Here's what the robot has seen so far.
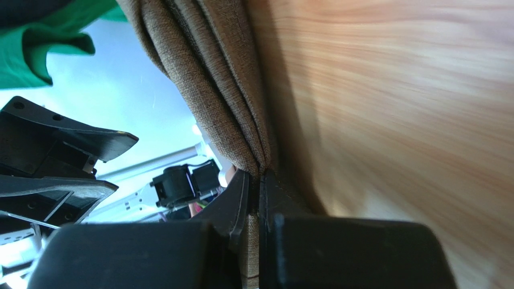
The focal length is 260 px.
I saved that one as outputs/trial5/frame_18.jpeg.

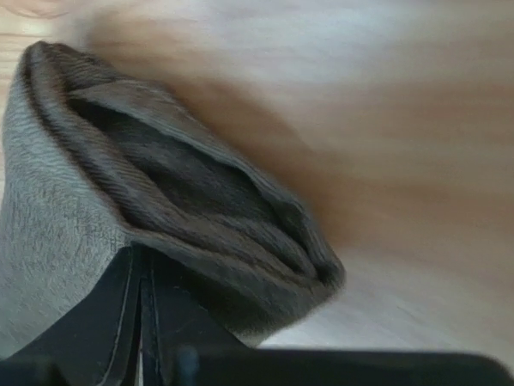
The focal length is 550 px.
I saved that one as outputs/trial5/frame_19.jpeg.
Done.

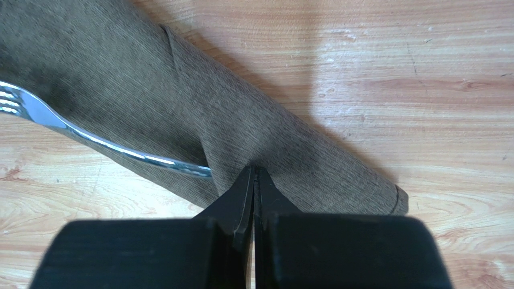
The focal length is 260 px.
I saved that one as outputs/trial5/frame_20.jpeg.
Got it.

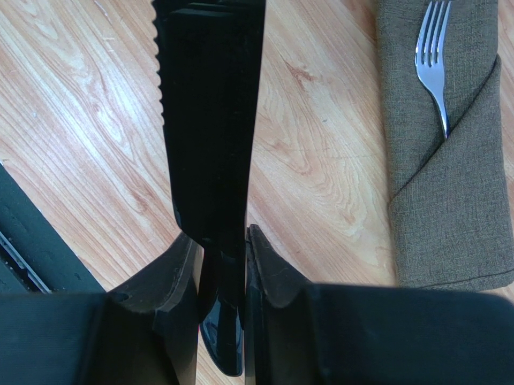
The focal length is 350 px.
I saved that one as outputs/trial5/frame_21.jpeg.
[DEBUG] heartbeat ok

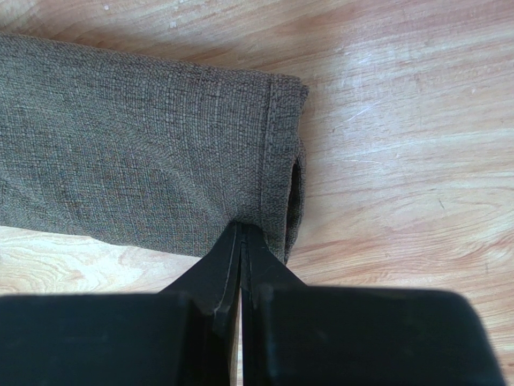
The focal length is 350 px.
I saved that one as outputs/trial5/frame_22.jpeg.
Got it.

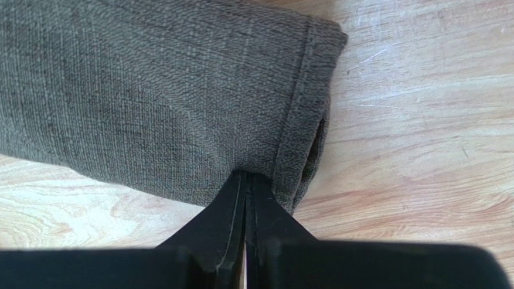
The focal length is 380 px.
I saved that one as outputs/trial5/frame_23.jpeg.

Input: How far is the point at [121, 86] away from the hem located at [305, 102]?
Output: 62 mm.
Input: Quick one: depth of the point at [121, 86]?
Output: 126 mm.
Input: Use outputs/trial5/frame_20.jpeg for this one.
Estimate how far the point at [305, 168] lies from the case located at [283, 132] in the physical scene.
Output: 24 mm.
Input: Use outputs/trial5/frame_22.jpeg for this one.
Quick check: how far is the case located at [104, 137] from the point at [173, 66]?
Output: 39 mm.
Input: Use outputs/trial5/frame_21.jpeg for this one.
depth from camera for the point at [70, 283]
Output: 229 mm.
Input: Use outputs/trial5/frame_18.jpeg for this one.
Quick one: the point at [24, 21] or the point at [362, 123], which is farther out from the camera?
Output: The point at [24, 21].
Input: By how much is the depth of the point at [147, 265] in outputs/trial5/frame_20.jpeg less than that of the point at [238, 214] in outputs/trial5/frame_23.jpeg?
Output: 69 mm.
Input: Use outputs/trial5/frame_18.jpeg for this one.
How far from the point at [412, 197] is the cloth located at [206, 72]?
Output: 102 mm.
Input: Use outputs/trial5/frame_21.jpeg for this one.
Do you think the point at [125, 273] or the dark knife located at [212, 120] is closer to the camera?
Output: The dark knife located at [212, 120].
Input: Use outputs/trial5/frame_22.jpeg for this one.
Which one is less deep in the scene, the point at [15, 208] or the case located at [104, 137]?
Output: The case located at [104, 137].
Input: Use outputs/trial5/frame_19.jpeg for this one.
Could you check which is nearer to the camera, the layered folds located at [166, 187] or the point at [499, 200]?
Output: The point at [499, 200].
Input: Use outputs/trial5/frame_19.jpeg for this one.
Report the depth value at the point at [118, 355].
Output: 78 mm.
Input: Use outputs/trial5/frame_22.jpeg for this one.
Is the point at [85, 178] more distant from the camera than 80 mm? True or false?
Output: True.
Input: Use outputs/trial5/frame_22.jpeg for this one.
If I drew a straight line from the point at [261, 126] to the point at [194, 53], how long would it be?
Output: 40 mm.
